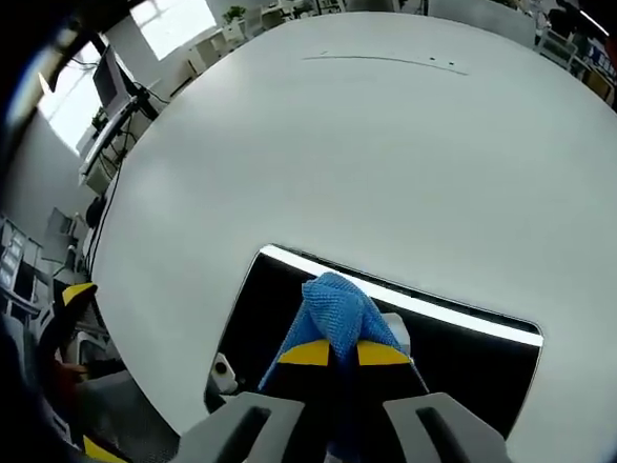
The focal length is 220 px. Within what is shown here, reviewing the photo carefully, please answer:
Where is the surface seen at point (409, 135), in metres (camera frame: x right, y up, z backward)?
(0.096, 0.096, -0.185)

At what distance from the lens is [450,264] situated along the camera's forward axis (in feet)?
0.42

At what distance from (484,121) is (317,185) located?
0.699ft

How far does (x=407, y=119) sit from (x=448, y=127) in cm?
4.5

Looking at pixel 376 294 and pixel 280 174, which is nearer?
pixel 376 294

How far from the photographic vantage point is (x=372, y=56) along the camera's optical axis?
0.29 meters

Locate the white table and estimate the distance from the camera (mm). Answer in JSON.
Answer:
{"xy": [382, 155], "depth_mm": 182}

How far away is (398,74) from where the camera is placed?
24.4 centimetres

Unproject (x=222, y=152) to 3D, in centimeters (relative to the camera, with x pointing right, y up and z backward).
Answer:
(-10.9, 9.9, -24.9)

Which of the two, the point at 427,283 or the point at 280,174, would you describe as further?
the point at 280,174

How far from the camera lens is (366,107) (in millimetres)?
218

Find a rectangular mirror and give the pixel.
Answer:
(466, 349)

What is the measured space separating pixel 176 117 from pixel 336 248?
0.49 meters

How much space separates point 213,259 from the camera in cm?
18.3

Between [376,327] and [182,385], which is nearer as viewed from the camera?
[376,327]

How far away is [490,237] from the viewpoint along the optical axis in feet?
0.41

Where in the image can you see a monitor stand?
(114, 102)

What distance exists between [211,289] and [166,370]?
10.4 cm

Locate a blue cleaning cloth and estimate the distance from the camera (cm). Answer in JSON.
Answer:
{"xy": [337, 309], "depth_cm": 8.9}

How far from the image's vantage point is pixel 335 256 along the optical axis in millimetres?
152

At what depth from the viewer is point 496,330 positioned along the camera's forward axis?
9.4 centimetres
